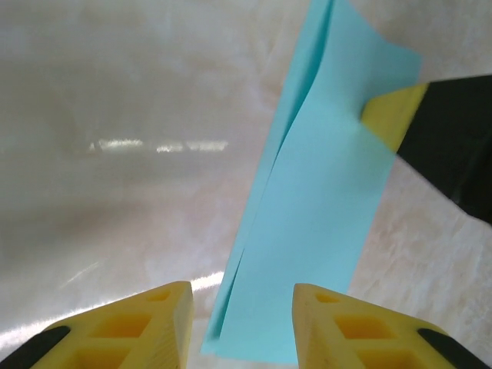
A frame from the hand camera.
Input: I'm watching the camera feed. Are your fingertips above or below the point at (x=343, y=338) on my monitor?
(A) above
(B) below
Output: A
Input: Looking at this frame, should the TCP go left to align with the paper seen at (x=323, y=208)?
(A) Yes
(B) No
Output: B
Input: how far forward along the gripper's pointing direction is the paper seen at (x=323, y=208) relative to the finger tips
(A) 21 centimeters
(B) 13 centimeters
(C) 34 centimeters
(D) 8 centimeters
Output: D
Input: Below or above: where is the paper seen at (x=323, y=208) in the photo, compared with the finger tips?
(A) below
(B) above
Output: B
